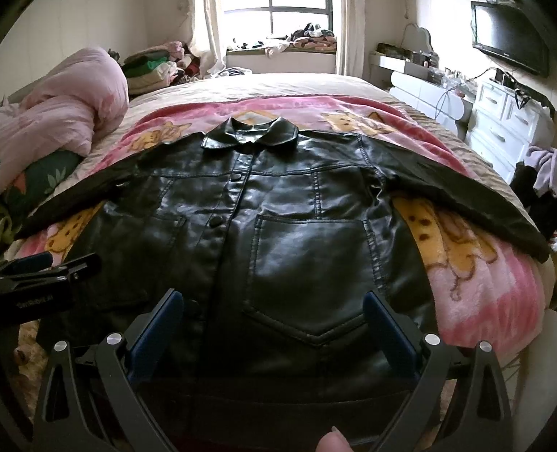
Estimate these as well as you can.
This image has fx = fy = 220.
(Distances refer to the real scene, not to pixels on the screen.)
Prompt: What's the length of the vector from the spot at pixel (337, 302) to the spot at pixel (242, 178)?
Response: 23.0 cm

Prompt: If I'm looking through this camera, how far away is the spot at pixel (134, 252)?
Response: 21.7 cm

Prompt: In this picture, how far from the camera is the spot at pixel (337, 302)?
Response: 17.3 cm

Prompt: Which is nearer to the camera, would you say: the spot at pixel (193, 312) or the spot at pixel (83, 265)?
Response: the spot at pixel (83, 265)

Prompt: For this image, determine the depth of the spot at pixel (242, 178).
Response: 32.8 cm

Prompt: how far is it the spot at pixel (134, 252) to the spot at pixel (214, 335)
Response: 14.1 cm

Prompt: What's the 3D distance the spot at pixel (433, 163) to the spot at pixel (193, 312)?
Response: 42.8 cm

